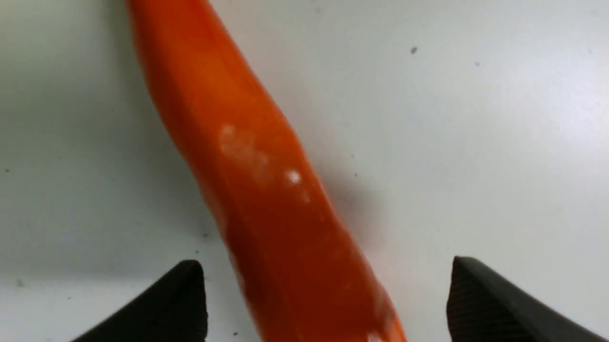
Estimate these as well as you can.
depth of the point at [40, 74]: 116 mm.
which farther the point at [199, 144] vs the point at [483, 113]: The point at [483, 113].
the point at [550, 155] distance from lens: 160 mm.
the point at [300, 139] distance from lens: 138 mm.
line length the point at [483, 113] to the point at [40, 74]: 135 mm.
